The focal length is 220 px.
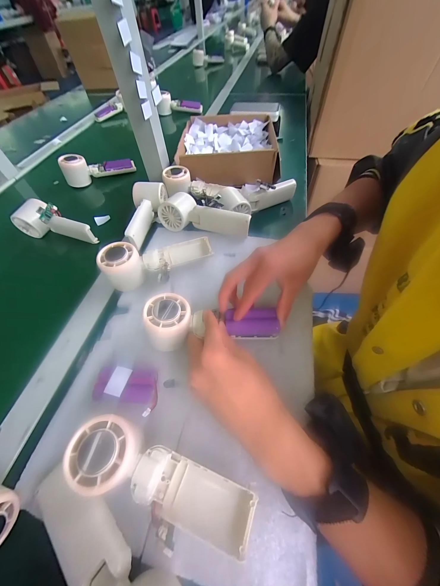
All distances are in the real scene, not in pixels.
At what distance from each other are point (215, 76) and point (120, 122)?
987 mm

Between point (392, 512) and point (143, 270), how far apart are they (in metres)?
0.372

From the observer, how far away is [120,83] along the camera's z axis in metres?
0.362

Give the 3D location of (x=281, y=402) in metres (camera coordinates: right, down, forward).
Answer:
(0.054, 0.097, 0.196)

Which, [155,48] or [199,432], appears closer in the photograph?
[199,432]

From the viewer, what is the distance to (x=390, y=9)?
1.661 ft

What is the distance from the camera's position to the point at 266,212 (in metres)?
0.444

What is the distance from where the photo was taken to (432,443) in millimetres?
190

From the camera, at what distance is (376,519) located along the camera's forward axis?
7.31 inches

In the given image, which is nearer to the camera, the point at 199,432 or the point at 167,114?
the point at 199,432

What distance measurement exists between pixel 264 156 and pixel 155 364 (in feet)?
1.446

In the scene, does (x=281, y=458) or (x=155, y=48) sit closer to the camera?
(x=281, y=458)

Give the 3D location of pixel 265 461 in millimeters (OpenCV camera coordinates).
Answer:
(38, 142, 187)

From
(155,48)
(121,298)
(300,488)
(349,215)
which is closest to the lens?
(300,488)

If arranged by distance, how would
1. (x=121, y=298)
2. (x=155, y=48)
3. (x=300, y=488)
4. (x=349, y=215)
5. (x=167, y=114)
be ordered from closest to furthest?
(x=300, y=488) < (x=349, y=215) < (x=121, y=298) < (x=167, y=114) < (x=155, y=48)

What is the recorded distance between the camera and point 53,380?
0.285m

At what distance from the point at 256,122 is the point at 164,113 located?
41.4 centimetres

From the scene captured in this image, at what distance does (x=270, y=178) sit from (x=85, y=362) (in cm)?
49.9

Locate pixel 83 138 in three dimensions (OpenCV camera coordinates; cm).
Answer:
(-46.8, -53.3, 76.3)

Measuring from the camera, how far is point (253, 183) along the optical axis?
1.621 feet

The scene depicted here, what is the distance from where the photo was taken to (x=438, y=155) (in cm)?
23.4

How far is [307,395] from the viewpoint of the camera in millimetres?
250

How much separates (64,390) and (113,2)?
1.608 feet
